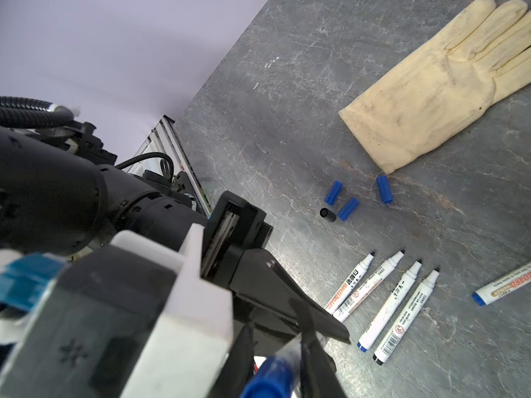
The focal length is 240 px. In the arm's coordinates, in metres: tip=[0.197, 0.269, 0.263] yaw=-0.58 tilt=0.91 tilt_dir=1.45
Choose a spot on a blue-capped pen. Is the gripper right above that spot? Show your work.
Blue-capped pen: pixel (265, 391)
Spot straight below the gripper: (272, 338)
Error right in the image ~ 0.015 m, ignoring height (the point only appears left of the landing spot because of the viewpoint)
Error up in the image ~ -0.006 m
Image right, in the arm's axes = (cos(yaw), sin(yaw)) = (cos(-0.58), sin(-0.58)) = (0.836, -0.548)
Image up, in the arm's axes = (-sin(yaw), cos(yaw)) = (0.548, 0.836)
Move = error right * image right + error up * image up = 0.015 * (0.836, -0.548) + (-0.006) * (0.548, 0.836) = (0.009, -0.013) m
New position = tip + move = (0.197, 0.269) + (0.009, -0.013) = (0.206, 0.256) m
Length of the move = sqrt(0.009**2 + (-0.013)**2) = 0.016 m
Lined up (within 0.02 m)? 0.016 < 0.02, so yes
